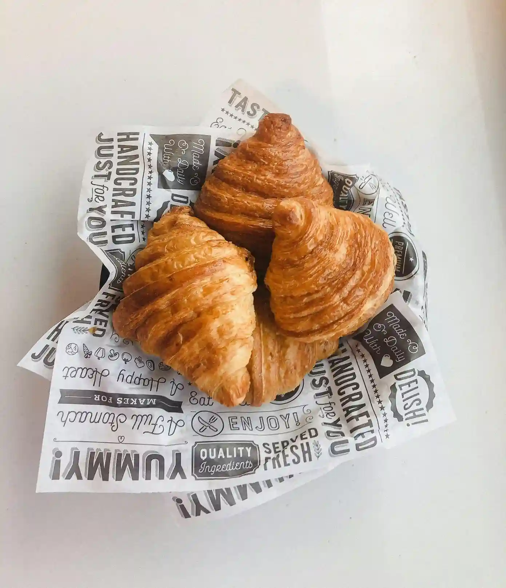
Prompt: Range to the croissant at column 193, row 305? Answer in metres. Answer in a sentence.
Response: From the viewpoint of this photo, the croissant at column 193, row 305 is 0.45 m away.

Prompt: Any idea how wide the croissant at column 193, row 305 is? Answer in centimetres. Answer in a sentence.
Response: From the image, the width of the croissant at column 193, row 305 is estimated at 10 cm.

